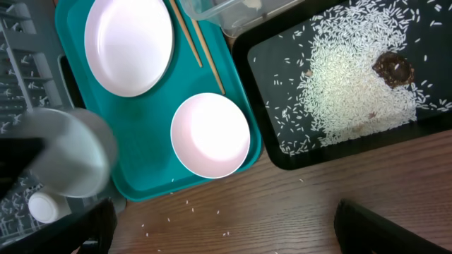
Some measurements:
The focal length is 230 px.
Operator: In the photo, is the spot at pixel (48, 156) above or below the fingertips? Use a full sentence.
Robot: The spot at pixel (48, 156) appears above the fingertips in the photo.
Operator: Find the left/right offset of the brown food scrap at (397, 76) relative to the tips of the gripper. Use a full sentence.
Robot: The side offset from the fingertips to the brown food scrap at (397, 76) works out to 0.202 m to the right.
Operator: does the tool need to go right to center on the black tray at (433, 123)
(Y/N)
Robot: Y.
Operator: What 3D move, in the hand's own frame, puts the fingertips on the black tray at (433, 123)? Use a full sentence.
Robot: The hand-frame displacement from the fingertips to the black tray at (433, 123) is 0.236 m to the right, 0.032 m down and 0.164 m forward.
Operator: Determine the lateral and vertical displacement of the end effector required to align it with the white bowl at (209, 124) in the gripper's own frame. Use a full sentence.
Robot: The sideways and vertical offset from the gripper's axis to the white bowl at (209, 124) is 0.025 m to the left and 0.076 m down.
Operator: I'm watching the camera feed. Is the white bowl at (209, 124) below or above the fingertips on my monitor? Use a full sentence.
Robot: The white bowl at (209, 124) appears above the fingertips in the picture.
